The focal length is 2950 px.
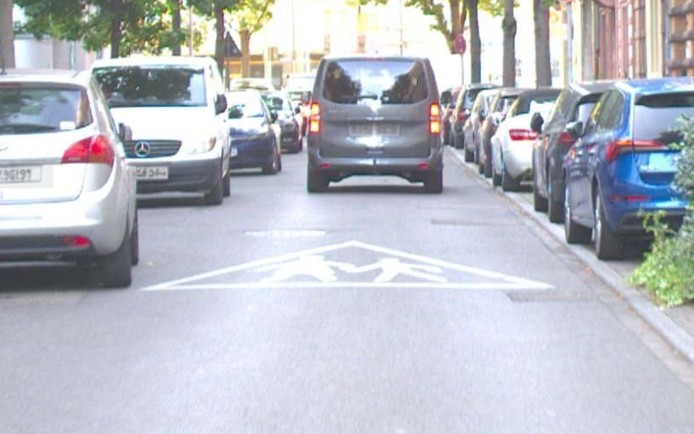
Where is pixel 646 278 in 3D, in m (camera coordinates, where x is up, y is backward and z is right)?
(-0.47, -22.66, 2.31)

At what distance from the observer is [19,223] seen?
20.8 m

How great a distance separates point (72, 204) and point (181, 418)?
7.67m

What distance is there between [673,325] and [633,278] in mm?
3963

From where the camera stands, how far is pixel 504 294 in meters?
21.1

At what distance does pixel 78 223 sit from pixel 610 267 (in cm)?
516

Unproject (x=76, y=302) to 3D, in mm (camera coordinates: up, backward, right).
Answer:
(-601, -20856, -1900)

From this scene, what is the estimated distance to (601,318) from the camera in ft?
62.4

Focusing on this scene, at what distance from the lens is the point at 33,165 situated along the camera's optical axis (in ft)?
68.5

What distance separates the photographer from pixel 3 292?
22.3 metres

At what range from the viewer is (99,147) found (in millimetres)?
21048

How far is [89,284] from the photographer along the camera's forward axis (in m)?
23.0

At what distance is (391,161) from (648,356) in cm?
2291

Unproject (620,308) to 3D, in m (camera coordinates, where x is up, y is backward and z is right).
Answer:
(-0.61, -19.80, 1.84)

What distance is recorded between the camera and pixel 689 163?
75.8ft

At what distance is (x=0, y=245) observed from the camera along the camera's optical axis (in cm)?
2081
